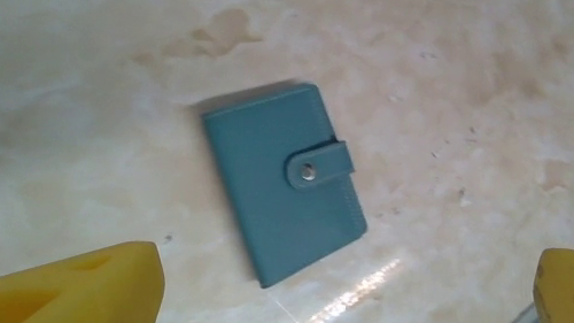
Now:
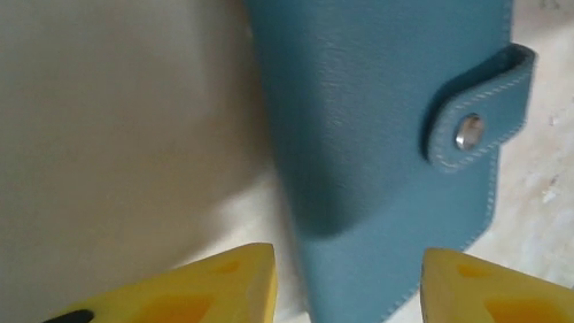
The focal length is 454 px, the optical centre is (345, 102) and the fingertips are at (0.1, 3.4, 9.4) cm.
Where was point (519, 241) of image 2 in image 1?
[453, 232]
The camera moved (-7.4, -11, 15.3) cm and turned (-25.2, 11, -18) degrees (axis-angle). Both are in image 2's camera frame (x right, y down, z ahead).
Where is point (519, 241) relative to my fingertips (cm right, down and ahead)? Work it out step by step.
Match in image 1: (453, 232)
Lens distortion: small
Corrected for the turn = (453, 232) rotated by (25.2, -11, 18) degrees = (350, 42)
Shift in y = 42 - 241 = -199 px
Pixels from centre = 42 - 102 = -60 px
Depth = (focal length * move down - pixels from centre * move ahead) / shift = (454 * (-11) - (-60) * 15.3) / (-199) = (-4994 - (-918)) / (-199) = -4076 / (-199) = 20.5 cm
Right of the camera = (x - centre x) * depth / focal length = (519 - 345) * 20.5 / 454 = 7.9 cm
Down from the camera = (y - centre y) * depth / focal length = (241 - 102) * 20.5 / 454 = 6.3 cm
From the fingertips = (right, down, depth) - fingertips = (7.9, 6.3, 20.5) - (0.1, 3.4, 9.4) = (7.8, 2.9, 11.1) cm
Would closing now pinch that exact spot? no
